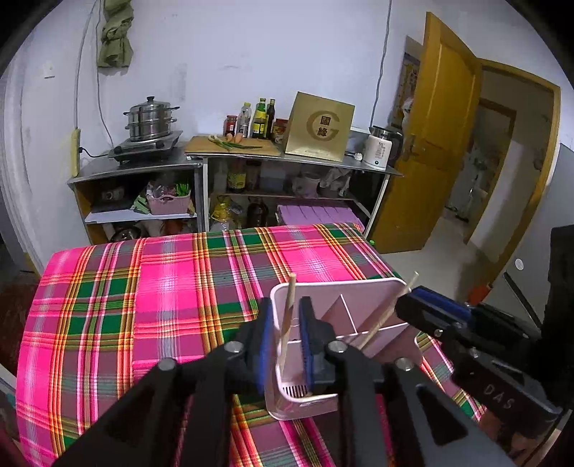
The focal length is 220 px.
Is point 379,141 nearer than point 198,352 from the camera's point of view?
No

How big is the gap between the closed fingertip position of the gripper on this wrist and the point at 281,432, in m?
0.186

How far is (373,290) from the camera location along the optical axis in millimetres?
216

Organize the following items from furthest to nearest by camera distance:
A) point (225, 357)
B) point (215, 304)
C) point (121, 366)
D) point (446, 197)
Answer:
point (446, 197)
point (215, 304)
point (121, 366)
point (225, 357)

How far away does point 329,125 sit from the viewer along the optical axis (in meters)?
0.902

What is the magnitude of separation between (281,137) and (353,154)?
1.486 ft

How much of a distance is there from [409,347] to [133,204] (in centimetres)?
123.3

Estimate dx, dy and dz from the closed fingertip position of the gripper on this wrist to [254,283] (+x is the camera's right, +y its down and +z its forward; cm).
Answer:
(-4.9, 2.7, 23.8)

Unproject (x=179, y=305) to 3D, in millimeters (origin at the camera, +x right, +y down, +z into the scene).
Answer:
(-159, 90, 304)

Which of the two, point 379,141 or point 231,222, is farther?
point 231,222

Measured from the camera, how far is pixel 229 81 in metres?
1.007

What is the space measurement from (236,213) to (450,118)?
1.715 metres

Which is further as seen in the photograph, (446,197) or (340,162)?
(446,197)

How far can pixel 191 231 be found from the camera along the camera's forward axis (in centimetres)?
118.7

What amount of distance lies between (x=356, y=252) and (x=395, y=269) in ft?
4.379

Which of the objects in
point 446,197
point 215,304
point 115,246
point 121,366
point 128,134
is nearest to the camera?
point 121,366

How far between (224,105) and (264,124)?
0.920 feet

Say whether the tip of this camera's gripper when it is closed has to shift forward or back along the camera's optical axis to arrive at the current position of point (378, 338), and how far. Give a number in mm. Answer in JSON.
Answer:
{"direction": "forward", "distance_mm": 63}

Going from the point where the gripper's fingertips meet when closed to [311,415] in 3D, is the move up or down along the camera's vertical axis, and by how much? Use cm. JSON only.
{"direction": "down", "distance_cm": 16.1}

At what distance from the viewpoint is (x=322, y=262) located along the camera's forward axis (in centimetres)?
43.9

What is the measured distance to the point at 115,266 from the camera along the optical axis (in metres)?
0.330

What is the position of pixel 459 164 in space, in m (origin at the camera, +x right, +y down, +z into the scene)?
(1.503, -0.705, 1.347)

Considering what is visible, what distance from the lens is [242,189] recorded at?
1.342 m

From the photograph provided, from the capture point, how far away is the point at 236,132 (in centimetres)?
120.4

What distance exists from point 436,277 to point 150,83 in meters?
2.593

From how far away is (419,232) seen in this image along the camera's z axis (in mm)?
1710

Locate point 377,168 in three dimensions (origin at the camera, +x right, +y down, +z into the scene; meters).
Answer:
(0.516, -0.427, 1.081)
